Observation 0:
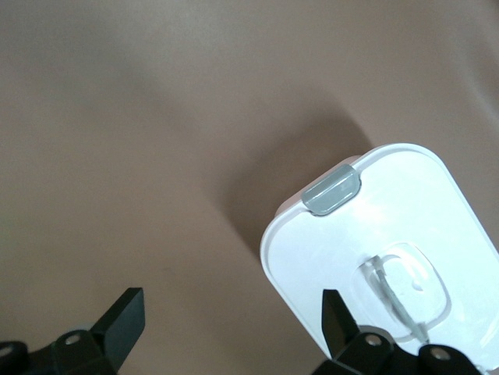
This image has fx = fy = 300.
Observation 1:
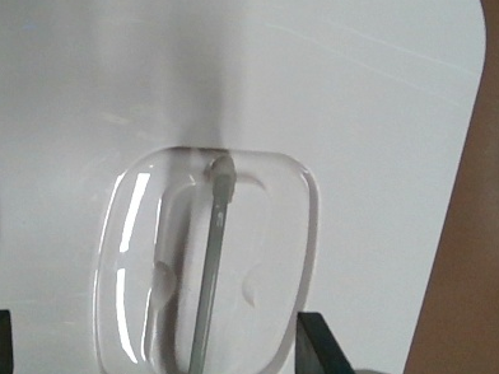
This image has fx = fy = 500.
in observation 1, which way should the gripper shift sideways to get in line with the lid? left
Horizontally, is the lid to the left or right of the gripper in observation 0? right
